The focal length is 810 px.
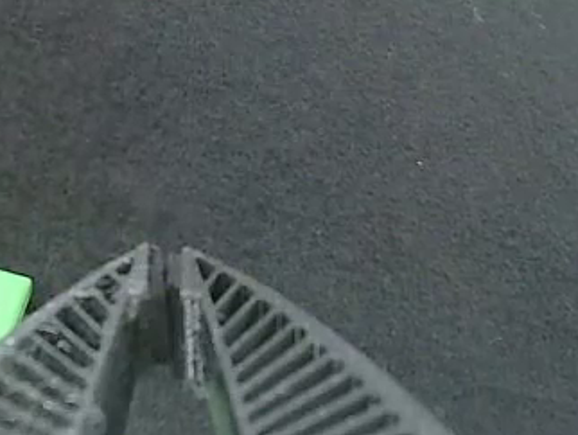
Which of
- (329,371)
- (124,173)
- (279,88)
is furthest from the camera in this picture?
(279,88)

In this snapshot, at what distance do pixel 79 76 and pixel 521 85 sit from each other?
0.15 metres

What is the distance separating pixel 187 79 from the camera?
0.786 feet

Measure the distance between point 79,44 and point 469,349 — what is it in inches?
5.46

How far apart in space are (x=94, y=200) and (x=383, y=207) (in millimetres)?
83

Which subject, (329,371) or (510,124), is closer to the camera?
(329,371)

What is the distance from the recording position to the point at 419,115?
10.24 inches

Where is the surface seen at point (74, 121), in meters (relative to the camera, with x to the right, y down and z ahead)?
(-0.059, -0.026, 0.221)

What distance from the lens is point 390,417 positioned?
3.68 inches

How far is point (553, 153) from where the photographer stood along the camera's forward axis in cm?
27.0

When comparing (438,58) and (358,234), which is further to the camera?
(438,58)

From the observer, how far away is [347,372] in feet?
0.33

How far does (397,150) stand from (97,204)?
0.307 feet

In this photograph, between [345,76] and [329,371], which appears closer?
[329,371]

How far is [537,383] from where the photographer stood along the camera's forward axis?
22.6cm

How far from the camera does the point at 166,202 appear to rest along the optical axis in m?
0.22

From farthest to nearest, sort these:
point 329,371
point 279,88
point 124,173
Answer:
point 279,88 → point 124,173 → point 329,371

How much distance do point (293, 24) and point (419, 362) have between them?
4.48 inches

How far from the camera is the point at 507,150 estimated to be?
264 mm

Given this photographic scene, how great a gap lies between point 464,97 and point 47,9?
0.447 feet

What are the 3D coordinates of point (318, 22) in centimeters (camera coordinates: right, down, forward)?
(1.0, -6.5, 26.8)

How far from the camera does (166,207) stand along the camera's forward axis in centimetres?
21.7

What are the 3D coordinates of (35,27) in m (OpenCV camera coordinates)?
(-0.075, -0.056, 0.232)
